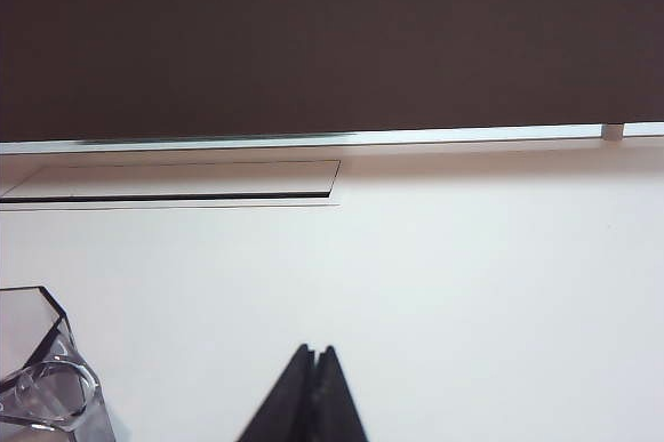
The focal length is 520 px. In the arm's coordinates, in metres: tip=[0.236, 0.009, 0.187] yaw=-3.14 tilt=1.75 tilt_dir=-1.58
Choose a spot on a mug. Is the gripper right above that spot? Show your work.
Mug: pixel (41, 379)
Going straight down, the gripper lands: below the picture
Error right in the picture ≈ -0.123 m
Error up in the picture ≈ 0.080 m
Picture right, in the arm's axes = (cos(yaw), sin(yaw)) = (cos(-3.14), sin(-3.14)) = (-1.000, -0.002)
Picture up, in the arm's axes = (-sin(yaw), cos(yaw)) = (0.002, -1.000)
Move = error right · picture right + error up · picture up = -0.123 · (-1.000, -0.002) + 0.080 · (0.002, -1.000) = (0.123, -0.080) m
Target = tip + move = (0.236, 0.009) + (0.123, -0.080) = (0.359, -0.071) m
Length of the move = √(0.123² + (-0.080)²) = 0.147 m
Lined up (within 0.02 m)? 0.147 ≥ 0.02, so no
